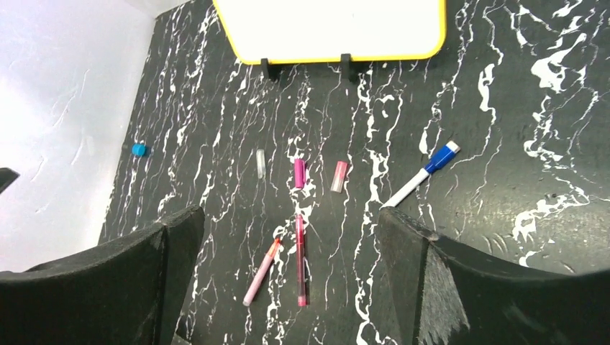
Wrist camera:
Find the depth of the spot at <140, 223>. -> ~665 mm.
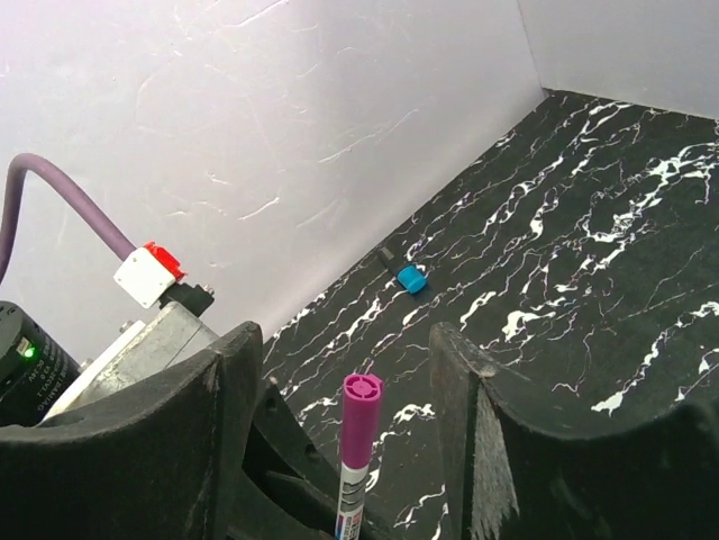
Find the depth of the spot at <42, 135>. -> ~499 mm.
